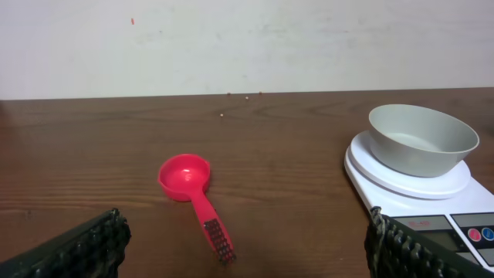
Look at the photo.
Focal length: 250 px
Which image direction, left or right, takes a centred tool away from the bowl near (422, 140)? left
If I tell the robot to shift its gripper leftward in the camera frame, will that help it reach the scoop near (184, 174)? yes
